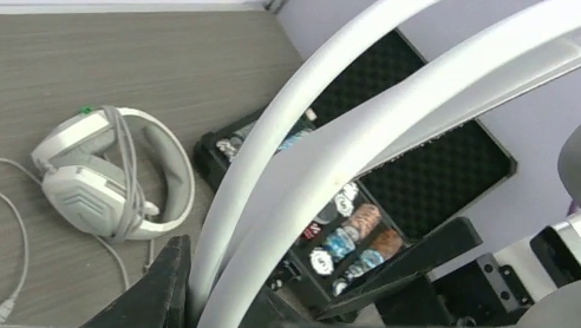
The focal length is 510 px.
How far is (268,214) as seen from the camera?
83 mm

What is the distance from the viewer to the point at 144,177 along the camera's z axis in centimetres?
69.4

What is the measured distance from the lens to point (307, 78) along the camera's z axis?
3.91 inches

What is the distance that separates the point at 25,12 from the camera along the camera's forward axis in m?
0.722

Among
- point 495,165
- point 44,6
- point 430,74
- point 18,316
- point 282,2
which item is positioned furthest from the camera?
point 282,2

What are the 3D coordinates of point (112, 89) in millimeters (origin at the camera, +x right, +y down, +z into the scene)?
(-268, -114, 744)

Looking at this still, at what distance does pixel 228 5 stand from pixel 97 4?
0.955 feet

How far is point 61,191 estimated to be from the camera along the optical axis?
0.528m

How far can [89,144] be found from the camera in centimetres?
56.7

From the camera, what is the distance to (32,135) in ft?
2.049

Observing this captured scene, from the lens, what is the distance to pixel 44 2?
751mm

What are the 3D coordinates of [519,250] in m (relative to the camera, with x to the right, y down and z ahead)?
(0.156, 0.061, 0.380)

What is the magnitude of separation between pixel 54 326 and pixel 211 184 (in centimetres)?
30.1

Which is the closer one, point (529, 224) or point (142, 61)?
point (142, 61)

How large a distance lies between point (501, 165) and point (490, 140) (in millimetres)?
42

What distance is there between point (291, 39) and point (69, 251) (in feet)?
2.362

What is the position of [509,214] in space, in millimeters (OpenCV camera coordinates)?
(354, 84, 897)

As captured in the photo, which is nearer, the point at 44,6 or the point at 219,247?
the point at 219,247

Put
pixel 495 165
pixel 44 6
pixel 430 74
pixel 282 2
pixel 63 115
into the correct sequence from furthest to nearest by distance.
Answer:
pixel 282 2, pixel 495 165, pixel 44 6, pixel 63 115, pixel 430 74

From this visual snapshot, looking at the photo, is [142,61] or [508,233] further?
[508,233]

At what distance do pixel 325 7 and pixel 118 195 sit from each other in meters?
0.669

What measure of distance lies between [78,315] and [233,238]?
523 mm

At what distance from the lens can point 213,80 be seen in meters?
0.880
